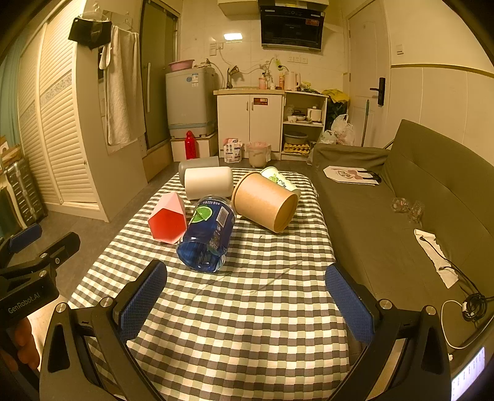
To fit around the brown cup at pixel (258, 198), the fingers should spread 2.8 in.
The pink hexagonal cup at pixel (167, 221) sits 11.1 in from the camera.
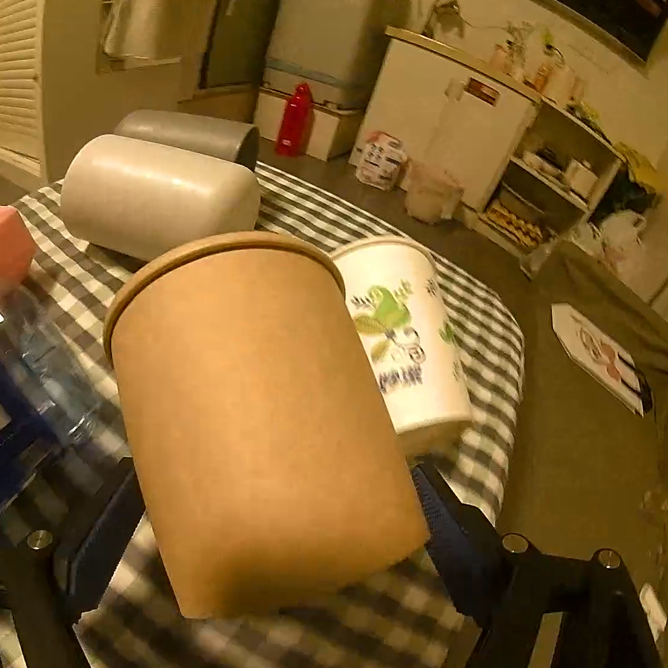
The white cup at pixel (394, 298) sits 5.5 in from the camera.
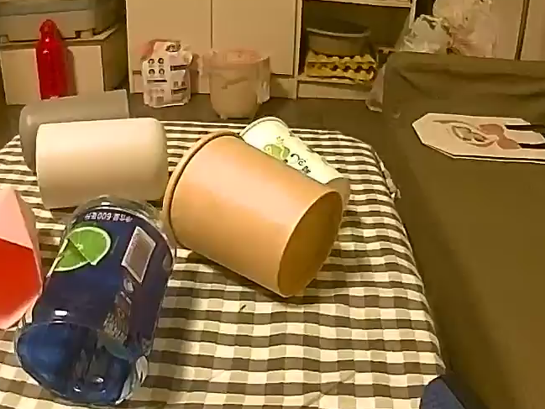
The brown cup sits 12.0 in from the camera.
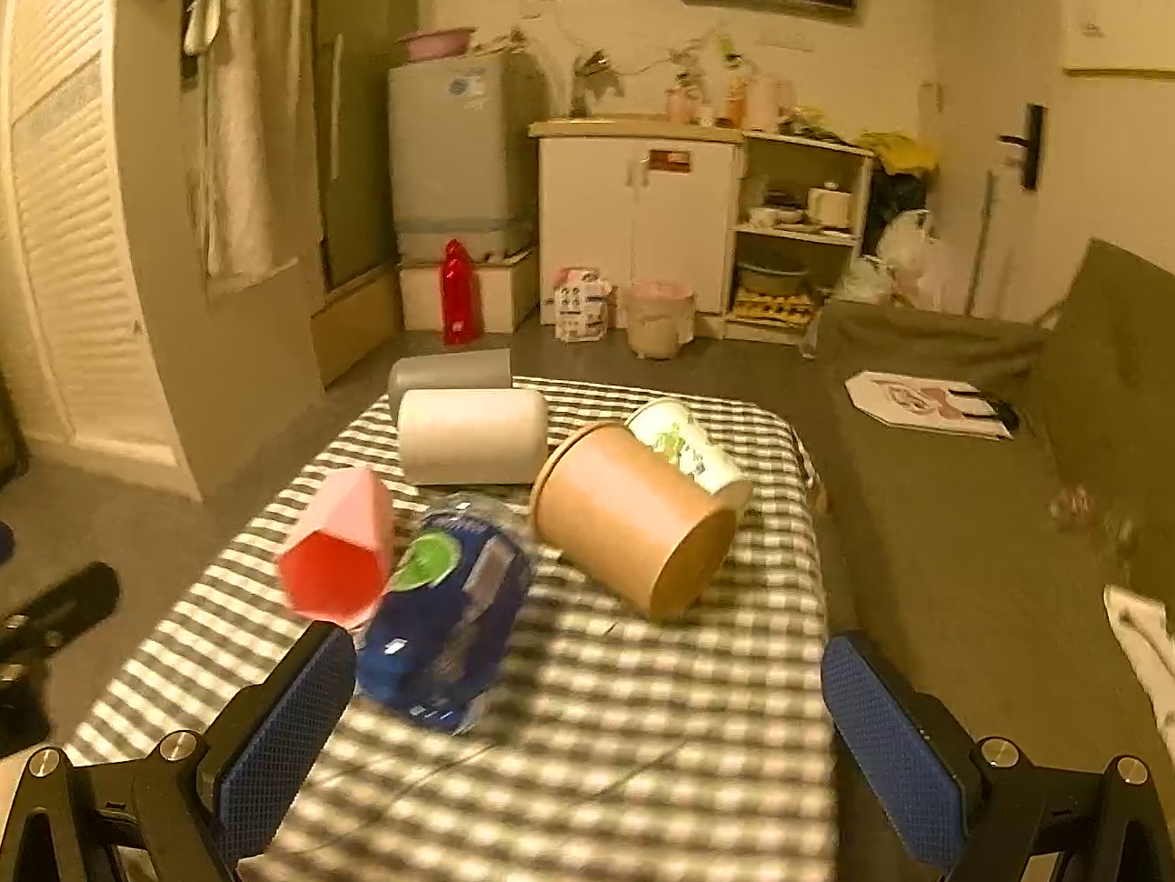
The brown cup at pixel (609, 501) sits 11.3 in from the camera.
